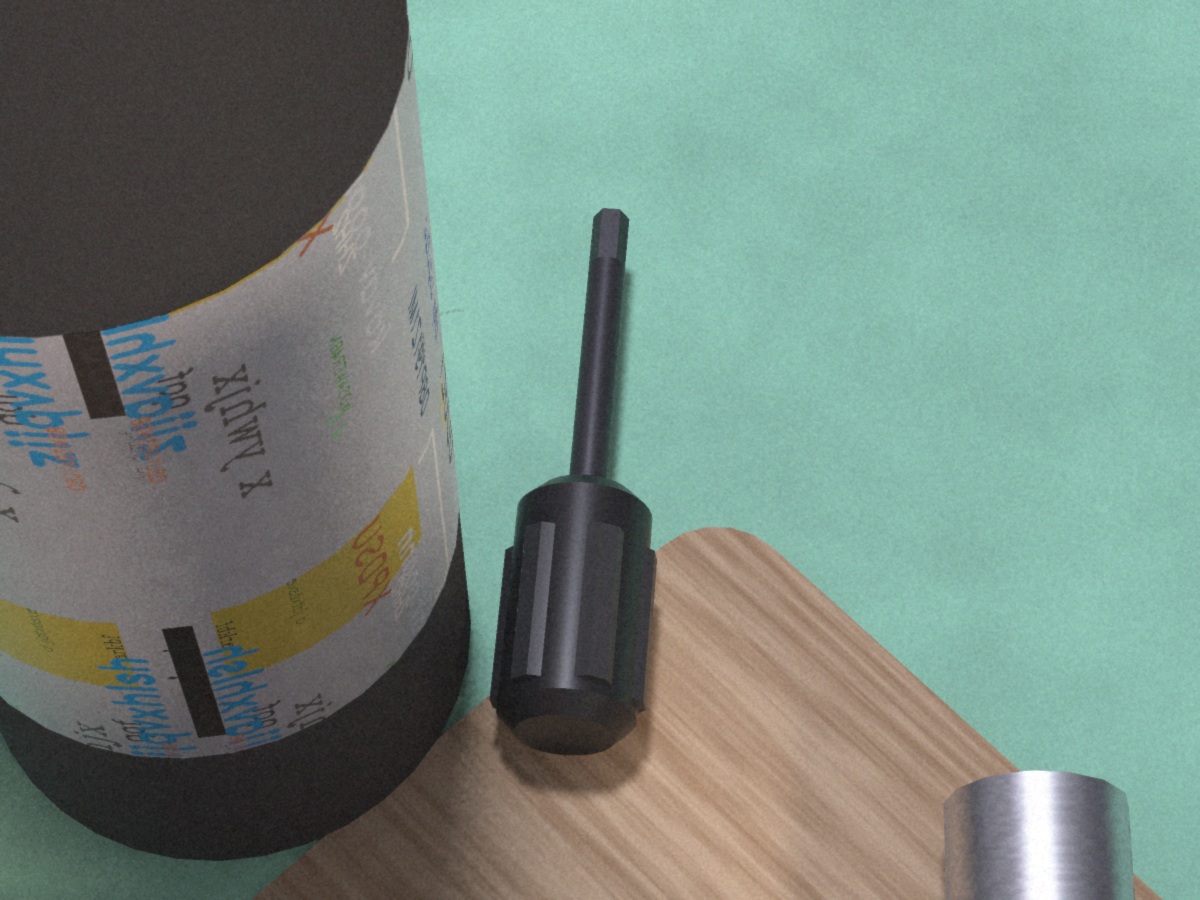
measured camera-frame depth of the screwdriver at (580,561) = 40 cm.
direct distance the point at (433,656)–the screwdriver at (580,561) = 3 cm.
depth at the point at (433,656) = 39 cm.
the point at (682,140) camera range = 47 cm.
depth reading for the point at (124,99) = 24 cm.
